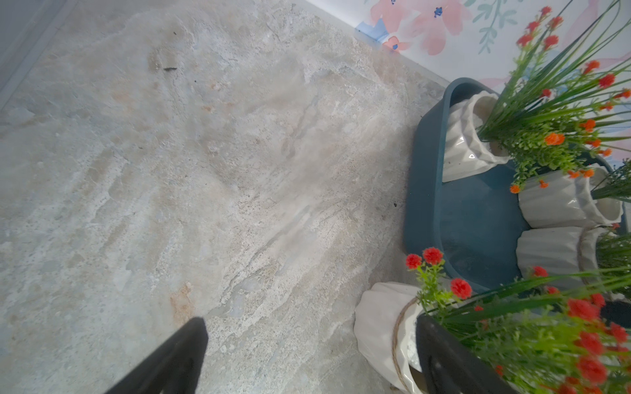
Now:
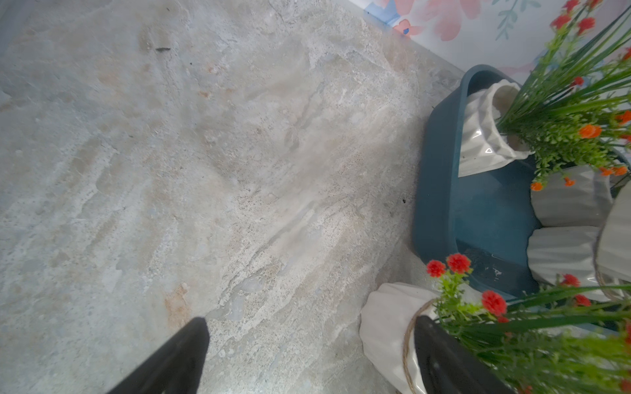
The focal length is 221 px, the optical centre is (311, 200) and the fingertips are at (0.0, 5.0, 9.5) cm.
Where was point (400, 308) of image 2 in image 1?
[390, 304]
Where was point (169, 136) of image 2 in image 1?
[175, 147]
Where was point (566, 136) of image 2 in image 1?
[536, 143]
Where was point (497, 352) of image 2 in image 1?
[475, 339]
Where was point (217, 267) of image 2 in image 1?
[218, 268]
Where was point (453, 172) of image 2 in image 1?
[437, 177]
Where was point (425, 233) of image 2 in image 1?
[414, 234]
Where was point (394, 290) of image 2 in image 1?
[386, 288]
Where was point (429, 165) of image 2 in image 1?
[417, 171]
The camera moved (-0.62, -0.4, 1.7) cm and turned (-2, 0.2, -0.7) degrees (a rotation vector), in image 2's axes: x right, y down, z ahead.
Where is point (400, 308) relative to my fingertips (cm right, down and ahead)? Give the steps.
In image 1: (390, 304)
Lens distortion: small
Without the rotation = (390, 304) rotated by (2, -0.2, 0.7) degrees = (387, 296)
Disparity in x = 387 - 400 = -13 px
Pixels from centre = 387 - 311 = 76 px
Depth = (focal length · move right - pixels from centre · move ahead) / disparity = (221 · (-0.62) - 76 · 1.7) / (-13) = (-137.02 - 129.2) / (-13) = -266.22 / (-13) = 20.5 cm
Right of the camera ≈ 8.3 cm
Down from the camera ≈ 9.4 cm
From the fingertips = (right, down, depth) - fingertips = (8.3, 9.4, 20.5) - (0.0, 5.0, 9.5) = (8.3, 4.4, 11.0) cm
Between the fingers? no
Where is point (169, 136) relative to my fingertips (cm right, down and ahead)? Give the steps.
In image 1: (175, 147)
Lens distortion: small
Without the rotation = (175, 147) rotated by (2, -0.2, 0.7) degrees = (173, 137)
Disparity in x = 173 - 169 = 4 px, too small to triangulate
Depth by eye ≈ 21.3 cm
Right of the camera ≈ -13.7 cm
Down from the camera ≈ -5.8 cm
From the fingertips = (right, down, depth) - fingertips = (-13.7, -5.8, 21.3) - (0.0, 5.0, 9.5) = (-13.7, -10.8, 11.8) cm
Between the fingers? no
